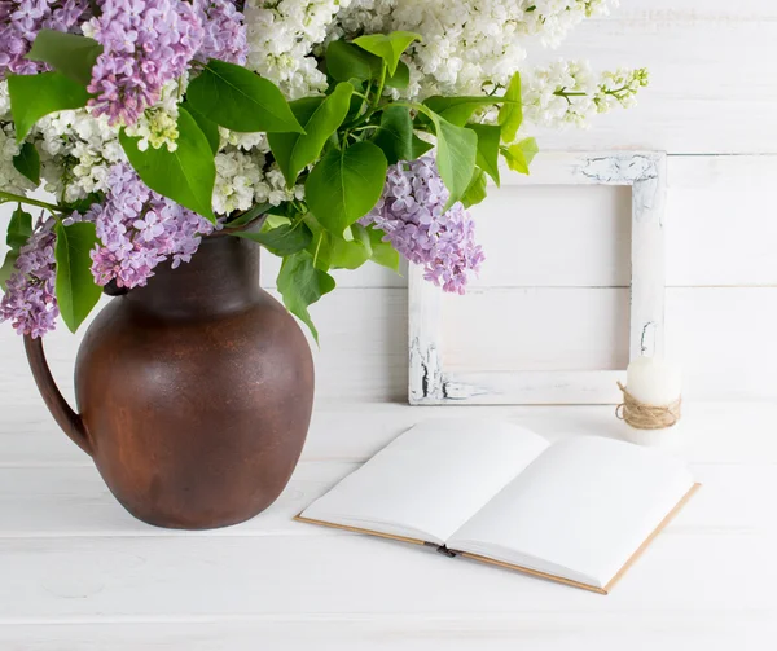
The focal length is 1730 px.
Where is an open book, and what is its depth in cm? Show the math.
Pixel: (514, 497)
Edge pixels: (316, 501), (681, 505)
Size in pixels = √((681 − 316)² + (505 − 501)²) = 365 px
Actual size ≈ 27.4 cm
Depth = focal length × actual size / size in pixels = 1730 × 27.4 / 365 = 129.9 cm
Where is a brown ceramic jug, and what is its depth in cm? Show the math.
Pixel: (191, 392)
Edge pixels: (162, 524), (224, 237)
Size in pixels = √((224 − 162)² + (524 − 237)²) = 294 px
Actual size ≈ 20.9 cm
Depth = focal length × actual size / size in pixels = 1730 × 20.9 / 294 = 123.0 cm
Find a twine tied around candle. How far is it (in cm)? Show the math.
Pixel: (646, 412)
Edge pixels: (615, 408), (679, 418)
Size in pixels = √((679 − 615)² + (418 − 408)²) = 65 px
Actual size ≈ 5.4 cm
Depth = focal length × actual size / size in pixels = 1730 × 5.4 / 65 = 143.7 cm
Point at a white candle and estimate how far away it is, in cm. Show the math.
Pixel: (654, 381)
Edge pixels: (626, 372), (681, 390)
Size in pixels = √((681 − 626)² + (390 − 372)²) = 58 px
Actual size ≈ 4.9 cm
Depth = focal length × actual size / size in pixels = 1730 × 4.9 / 58 = 146.2 cm
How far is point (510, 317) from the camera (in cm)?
157.4
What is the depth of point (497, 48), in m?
1.119
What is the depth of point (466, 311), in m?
1.572
